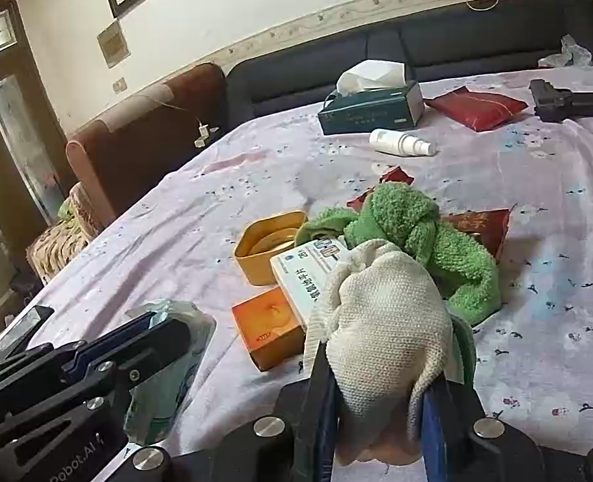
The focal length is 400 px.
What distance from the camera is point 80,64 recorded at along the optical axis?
2758 mm

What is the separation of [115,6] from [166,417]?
9.788 ft

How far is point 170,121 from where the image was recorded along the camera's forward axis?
1.88 metres

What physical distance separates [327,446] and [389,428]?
0.03 meters

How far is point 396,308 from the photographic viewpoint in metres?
0.10

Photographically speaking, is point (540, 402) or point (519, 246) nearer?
point (540, 402)

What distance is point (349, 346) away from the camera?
0.10 m

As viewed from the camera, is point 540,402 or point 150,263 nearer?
point 540,402

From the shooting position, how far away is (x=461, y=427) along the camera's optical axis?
7.2cm

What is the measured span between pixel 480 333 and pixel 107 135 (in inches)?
70.62

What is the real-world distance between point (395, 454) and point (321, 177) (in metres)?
0.42

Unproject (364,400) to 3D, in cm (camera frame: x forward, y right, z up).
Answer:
(9.3, 1.6, -4.0)

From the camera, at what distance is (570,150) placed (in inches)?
13.31

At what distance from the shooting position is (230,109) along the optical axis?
2.01 meters

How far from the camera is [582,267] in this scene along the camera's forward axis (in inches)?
8.48

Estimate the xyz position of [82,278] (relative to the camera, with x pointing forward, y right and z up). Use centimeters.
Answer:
(53.3, -32.3, -5.3)

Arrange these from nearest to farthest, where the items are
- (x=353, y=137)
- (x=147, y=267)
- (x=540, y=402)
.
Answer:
(x=540, y=402) → (x=147, y=267) → (x=353, y=137)

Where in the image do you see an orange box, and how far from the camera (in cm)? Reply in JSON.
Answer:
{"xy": [269, 326], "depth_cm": 25.8}

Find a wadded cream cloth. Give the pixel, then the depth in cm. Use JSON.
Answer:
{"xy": [379, 316], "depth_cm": 9.9}
